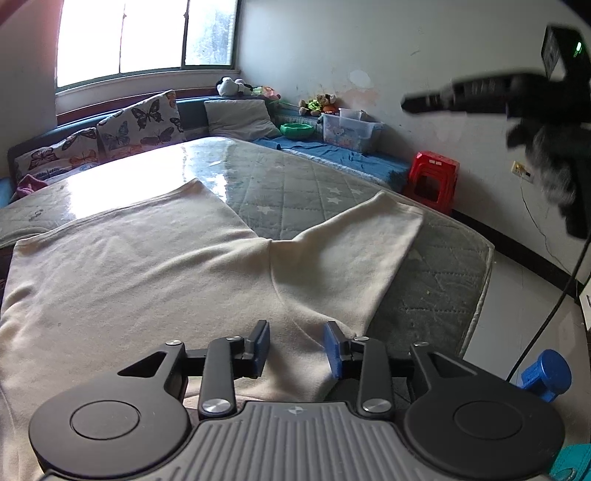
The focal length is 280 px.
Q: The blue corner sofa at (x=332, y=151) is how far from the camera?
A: About 72.6 inches.
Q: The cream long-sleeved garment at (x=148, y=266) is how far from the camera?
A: About 8.7 inches.
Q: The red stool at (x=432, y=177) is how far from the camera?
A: About 63.3 inches.
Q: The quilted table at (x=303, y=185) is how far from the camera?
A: About 16.5 inches.
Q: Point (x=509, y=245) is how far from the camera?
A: About 65.0 inches.
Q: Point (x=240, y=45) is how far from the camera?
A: About 95.9 inches.
